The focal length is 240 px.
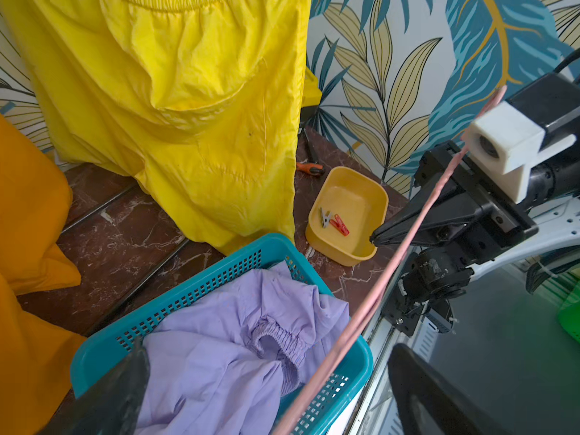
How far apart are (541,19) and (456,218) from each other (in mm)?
531

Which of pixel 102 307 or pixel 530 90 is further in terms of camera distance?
pixel 102 307

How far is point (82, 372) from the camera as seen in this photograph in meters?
0.277

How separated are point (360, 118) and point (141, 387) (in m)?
0.818

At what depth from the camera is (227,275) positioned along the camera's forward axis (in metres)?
0.419

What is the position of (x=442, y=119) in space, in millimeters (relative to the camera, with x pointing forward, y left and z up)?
(653, -383, 234)

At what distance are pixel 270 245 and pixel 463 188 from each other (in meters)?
0.308

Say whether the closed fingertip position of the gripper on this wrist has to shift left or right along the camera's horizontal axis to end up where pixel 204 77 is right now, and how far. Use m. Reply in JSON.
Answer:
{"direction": "left", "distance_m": 0.084}

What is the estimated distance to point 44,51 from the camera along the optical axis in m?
0.330

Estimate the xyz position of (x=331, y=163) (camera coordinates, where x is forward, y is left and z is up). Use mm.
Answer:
(771, -125, 157)

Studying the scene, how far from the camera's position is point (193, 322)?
37.3cm

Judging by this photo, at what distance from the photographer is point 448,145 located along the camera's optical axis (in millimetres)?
245

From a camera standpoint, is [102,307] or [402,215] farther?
[102,307]

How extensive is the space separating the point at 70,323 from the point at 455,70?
906 mm

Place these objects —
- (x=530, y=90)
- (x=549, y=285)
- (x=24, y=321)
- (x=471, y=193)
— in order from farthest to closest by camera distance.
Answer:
(x=549, y=285) → (x=24, y=321) → (x=471, y=193) → (x=530, y=90)

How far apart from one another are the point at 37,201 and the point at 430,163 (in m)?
0.578

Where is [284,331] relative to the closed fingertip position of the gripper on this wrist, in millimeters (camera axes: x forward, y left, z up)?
(300, 3, -123)

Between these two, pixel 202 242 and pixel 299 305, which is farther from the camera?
pixel 202 242

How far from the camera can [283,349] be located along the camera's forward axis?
0.367 m

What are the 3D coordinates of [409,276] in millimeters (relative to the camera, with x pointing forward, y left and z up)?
(558, -259, -122)

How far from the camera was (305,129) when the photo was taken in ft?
2.720

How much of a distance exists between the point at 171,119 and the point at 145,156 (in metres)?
0.166

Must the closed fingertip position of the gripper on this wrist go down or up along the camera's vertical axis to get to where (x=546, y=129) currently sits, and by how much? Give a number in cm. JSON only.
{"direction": "up", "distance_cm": 9.7}

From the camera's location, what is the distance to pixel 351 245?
618 mm

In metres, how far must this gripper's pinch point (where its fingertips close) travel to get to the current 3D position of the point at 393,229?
0.175

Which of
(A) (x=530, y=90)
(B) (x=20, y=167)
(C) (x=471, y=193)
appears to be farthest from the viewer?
(B) (x=20, y=167)

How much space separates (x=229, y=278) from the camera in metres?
0.428
